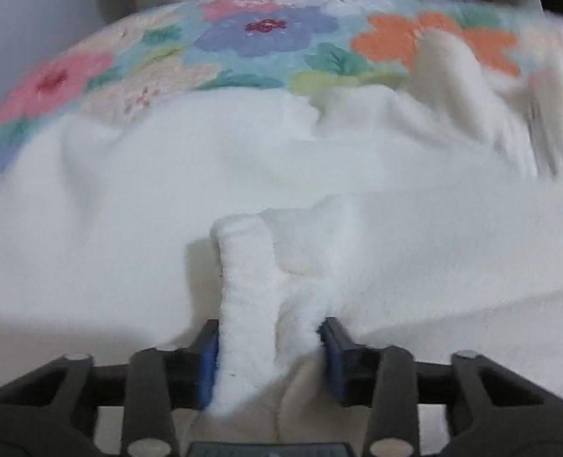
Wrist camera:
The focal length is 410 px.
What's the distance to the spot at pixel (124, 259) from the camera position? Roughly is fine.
19 cm
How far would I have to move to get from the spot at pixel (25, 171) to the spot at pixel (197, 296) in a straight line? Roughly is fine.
14 cm
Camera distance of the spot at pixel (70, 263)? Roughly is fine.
19 cm
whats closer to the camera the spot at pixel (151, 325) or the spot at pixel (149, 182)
the spot at pixel (151, 325)
